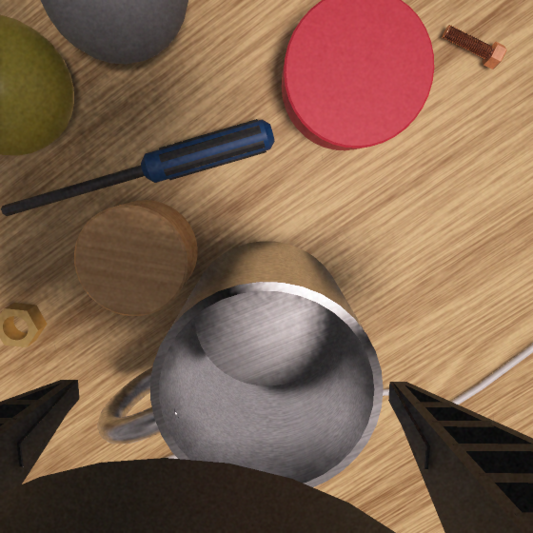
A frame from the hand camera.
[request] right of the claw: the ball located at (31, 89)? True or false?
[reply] false
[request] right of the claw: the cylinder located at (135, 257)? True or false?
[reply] false
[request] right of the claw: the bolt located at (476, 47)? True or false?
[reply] true
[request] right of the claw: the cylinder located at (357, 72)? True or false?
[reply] true
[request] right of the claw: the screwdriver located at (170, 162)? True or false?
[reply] false
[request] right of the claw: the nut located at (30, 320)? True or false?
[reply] false
